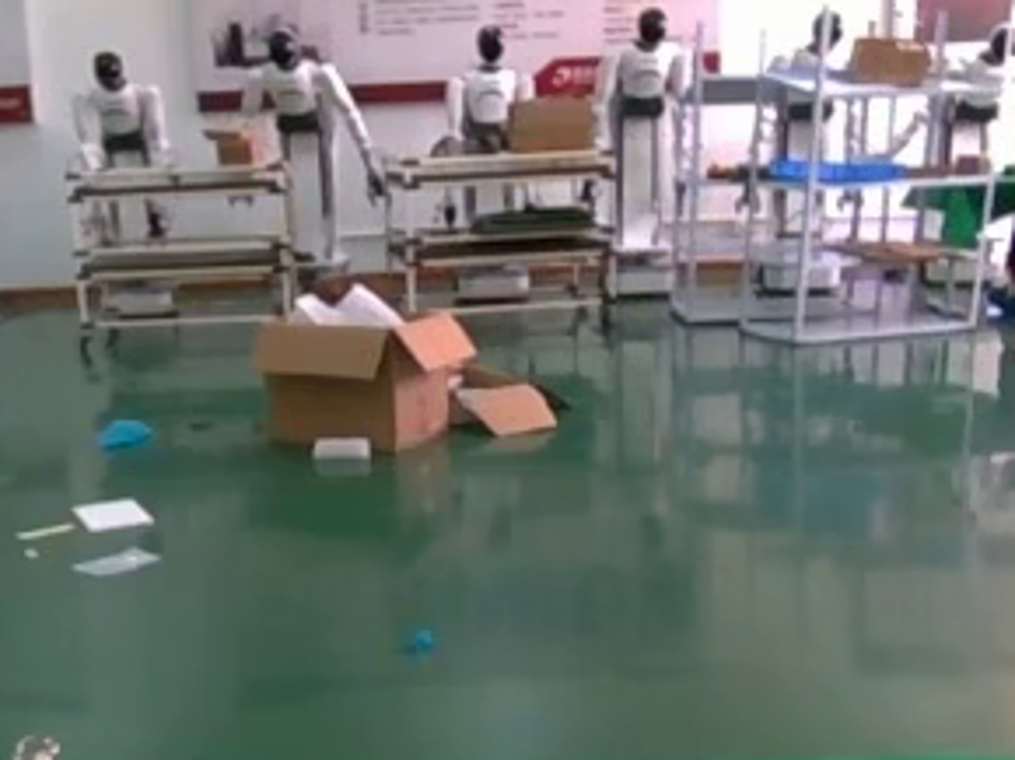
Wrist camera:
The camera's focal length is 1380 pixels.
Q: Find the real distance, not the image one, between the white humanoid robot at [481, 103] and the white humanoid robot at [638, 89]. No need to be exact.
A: 76 centimetres
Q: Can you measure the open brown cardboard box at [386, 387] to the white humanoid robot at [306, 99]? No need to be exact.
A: 309 centimetres
